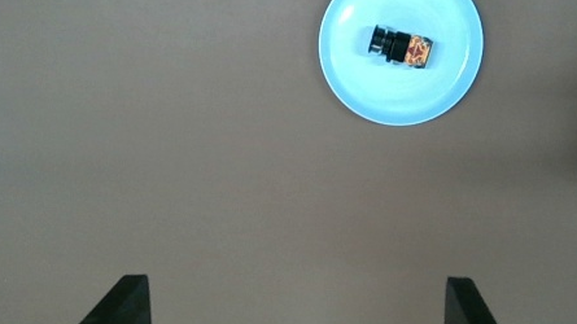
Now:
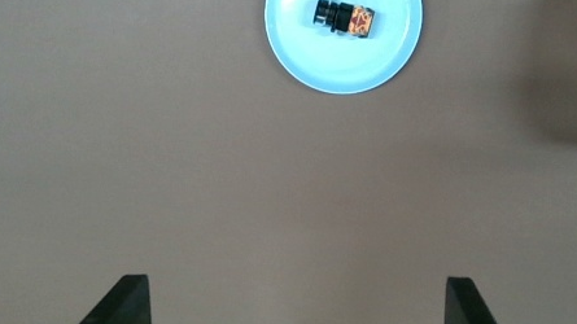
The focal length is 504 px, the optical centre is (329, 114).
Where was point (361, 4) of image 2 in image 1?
[418, 33]
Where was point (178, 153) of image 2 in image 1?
[227, 179]
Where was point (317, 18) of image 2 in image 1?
[372, 47]
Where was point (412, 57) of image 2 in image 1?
[471, 89]
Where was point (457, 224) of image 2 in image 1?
[513, 265]
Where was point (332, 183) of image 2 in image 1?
[382, 216]
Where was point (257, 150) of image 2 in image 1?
[306, 180]
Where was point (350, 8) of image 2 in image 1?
[407, 38]
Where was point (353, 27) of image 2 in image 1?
[409, 58]
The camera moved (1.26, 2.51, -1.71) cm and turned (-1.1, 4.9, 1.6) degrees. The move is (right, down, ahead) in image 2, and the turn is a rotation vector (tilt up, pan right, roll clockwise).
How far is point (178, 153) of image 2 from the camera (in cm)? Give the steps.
In image 1: (227, 179)
Lens distortion: small
Corrected for the turn = (227, 179) rotated by (1.1, -4.9, -1.6) degrees = (183, 174)
Shift in y = 174 - 153 = 21 px
Pixels from centre = 174 - 114 = 60 px
Depth = (focal length × move down - pixels from centre × move ahead) / shift = (504 × 2.51 - 60 × (-1.71)) / 21 = (1265.04 - (-102.6)) / 21 = 1367.64 / 21 = 65.1 cm
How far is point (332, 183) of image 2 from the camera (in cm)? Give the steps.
In image 1: (382, 216)
Lens distortion: small
Corrected for the turn = (382, 216) rotated by (1.1, -4.9, -1.6) degrees = (341, 205)
Shift in y = 205 - 183 = 22 px
Pixels from centre = 205 - 114 = 91 px
Depth = (focal length × move down - pixels from centre × move ahead) / shift = (504 × 2.51 - 91 × (-1.71)) / 22 = (1265.04 - (-155.61)) / 22 = 1420.65 / 22 = 64.6 cm
